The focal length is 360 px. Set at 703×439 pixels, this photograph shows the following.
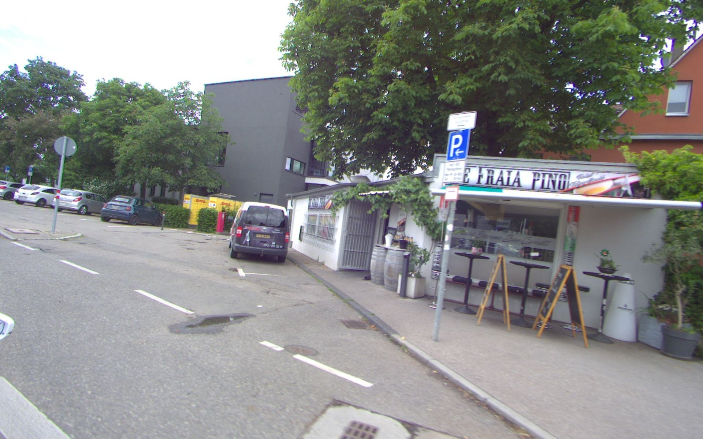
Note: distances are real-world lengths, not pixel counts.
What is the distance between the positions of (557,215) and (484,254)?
5.96ft

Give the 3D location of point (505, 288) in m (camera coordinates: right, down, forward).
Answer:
(2.77, 1.03, 6.55)

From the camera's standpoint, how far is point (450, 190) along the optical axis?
671cm

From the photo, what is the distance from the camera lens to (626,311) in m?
6.70

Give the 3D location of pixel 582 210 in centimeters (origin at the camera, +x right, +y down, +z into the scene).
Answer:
(472, -38, 744)

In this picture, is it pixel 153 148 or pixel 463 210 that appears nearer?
pixel 463 210

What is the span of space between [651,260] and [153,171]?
22.9m

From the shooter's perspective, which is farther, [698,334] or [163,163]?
[163,163]

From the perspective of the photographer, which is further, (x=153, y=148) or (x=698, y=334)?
(x=153, y=148)

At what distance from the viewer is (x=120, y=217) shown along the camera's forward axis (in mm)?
19162

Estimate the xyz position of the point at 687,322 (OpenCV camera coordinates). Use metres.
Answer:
(5.67, 1.53, 6.13)

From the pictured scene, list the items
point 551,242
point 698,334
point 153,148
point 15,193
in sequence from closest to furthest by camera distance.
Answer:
point 698,334
point 551,242
point 153,148
point 15,193

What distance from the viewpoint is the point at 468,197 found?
6.37 metres

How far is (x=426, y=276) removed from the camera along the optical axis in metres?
8.51

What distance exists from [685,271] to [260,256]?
11201 millimetres

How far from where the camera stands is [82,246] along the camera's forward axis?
9980 millimetres

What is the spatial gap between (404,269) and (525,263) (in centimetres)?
266

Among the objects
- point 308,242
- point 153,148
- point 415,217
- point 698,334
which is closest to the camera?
point 698,334

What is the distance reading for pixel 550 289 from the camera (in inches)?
261

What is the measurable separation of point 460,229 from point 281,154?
21.0 meters

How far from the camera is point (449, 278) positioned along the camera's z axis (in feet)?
27.6

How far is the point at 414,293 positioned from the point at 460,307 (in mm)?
1000

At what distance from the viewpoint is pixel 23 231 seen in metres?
10.6
